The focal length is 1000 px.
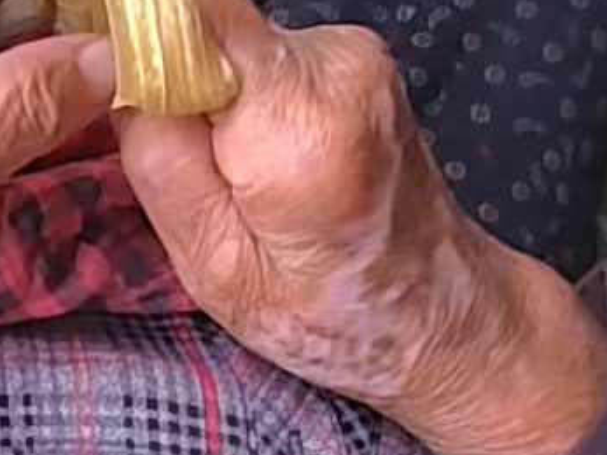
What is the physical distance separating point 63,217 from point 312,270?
0.066m

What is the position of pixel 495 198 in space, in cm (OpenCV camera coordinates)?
(6.9, -1.0, 40.6)

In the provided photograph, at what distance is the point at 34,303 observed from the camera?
0.797ft

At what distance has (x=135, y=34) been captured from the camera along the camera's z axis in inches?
7.46

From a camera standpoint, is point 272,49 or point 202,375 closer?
point 272,49

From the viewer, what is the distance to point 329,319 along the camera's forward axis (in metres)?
0.224

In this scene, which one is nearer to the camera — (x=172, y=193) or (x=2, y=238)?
(x=172, y=193)

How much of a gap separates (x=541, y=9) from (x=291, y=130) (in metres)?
0.250

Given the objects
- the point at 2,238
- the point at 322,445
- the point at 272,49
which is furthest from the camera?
the point at 322,445

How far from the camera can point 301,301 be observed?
219 millimetres

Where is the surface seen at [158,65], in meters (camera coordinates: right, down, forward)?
(-0.027, -0.031, 0.192)

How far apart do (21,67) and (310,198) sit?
6.2cm

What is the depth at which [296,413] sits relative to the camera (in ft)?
0.859

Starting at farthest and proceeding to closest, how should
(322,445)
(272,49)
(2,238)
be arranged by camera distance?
(322,445)
(2,238)
(272,49)

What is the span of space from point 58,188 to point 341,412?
9.5cm

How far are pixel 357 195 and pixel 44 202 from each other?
0.081 m

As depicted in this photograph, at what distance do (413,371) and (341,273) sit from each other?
37 millimetres

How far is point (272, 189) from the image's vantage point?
0.205 m

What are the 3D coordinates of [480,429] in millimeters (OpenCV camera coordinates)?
(41, 48, 251)

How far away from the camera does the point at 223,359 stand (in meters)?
0.263

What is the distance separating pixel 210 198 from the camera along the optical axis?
0.214 m

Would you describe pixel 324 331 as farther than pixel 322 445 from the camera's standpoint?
No

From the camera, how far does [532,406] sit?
0.827ft
